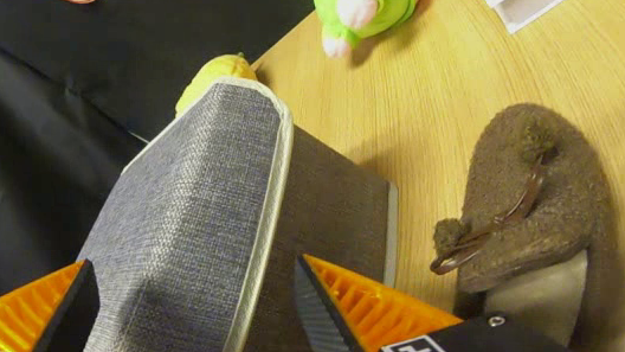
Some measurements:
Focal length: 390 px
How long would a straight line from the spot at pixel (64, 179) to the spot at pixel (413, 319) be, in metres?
1.092 metres or so.
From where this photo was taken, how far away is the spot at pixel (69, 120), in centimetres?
The spot at pixel (69, 120) sits about 97.2 centimetres away.
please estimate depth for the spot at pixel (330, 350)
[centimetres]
I'd say 11.1 centimetres.
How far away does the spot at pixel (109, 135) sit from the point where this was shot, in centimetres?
The depth is 105.2 centimetres.
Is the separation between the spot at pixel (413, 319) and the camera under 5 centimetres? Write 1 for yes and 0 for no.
0
